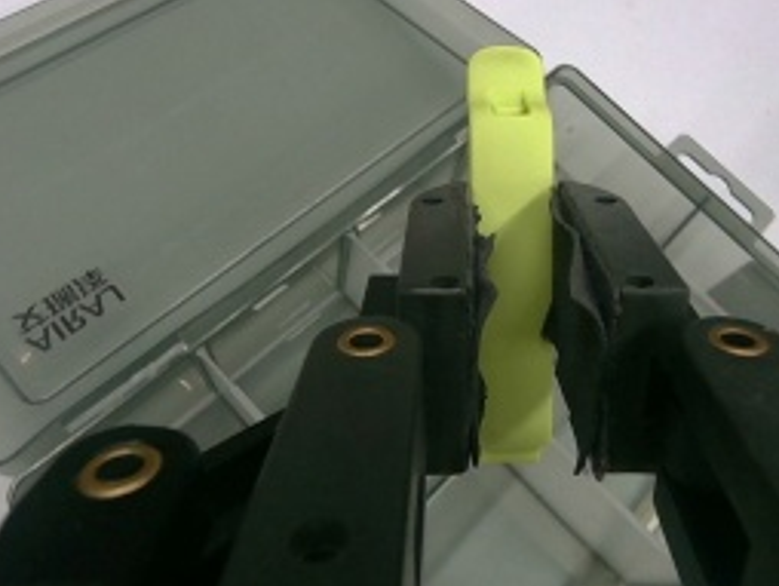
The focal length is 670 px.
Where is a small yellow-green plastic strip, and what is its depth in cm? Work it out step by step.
Pixel: (513, 170)
Edge pixels: (508, 47), (521, 461)
Apparent span = sqrt((521 - 508)**2 + (461 - 47)**2) = 414 px
True span ~ 6.1 cm
Depth = focal length * true span / apparent span = 670 * 6.1 / 414 = 9.9 cm
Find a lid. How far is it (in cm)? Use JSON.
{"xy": [84, 164], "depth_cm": 20.7}
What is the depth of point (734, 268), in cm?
21.9
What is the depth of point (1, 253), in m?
0.189
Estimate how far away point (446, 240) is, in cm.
8.2
